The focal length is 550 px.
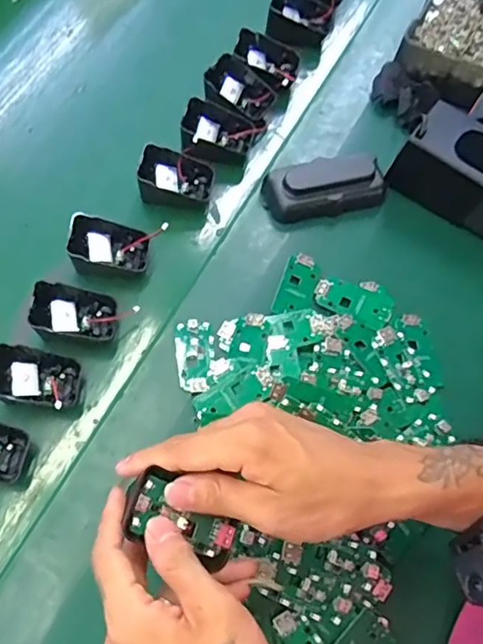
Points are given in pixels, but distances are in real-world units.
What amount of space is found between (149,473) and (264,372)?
155 mm

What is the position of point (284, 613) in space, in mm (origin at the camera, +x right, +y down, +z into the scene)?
(29, 198, 363)

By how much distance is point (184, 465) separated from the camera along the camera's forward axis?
29.8 cm

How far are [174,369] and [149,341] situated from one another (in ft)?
0.12

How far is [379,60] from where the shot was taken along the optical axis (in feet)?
2.08

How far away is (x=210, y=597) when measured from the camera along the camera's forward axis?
0.26 metres

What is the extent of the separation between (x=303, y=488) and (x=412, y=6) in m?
0.62

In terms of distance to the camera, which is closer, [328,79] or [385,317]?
[385,317]

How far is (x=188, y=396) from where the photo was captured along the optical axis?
1.429 ft

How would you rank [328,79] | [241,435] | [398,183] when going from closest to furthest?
1. [241,435]
2. [398,183]
3. [328,79]

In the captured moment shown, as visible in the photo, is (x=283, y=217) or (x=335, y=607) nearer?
(x=335, y=607)

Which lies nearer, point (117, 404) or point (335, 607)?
point (335, 607)

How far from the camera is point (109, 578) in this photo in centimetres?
26.3

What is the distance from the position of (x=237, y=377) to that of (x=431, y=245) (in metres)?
0.24

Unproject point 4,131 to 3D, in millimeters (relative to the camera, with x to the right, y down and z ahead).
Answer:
(-241, -191, 551)

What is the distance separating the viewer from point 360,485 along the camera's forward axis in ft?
0.98

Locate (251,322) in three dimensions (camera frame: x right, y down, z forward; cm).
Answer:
(0.6, 0.2, 45.4)

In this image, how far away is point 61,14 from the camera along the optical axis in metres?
0.63

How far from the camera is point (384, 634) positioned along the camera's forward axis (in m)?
0.36

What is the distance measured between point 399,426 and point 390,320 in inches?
3.61

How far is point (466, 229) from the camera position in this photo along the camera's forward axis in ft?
1.77

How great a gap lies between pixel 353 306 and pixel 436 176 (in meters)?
0.14

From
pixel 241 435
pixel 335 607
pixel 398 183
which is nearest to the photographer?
pixel 241 435
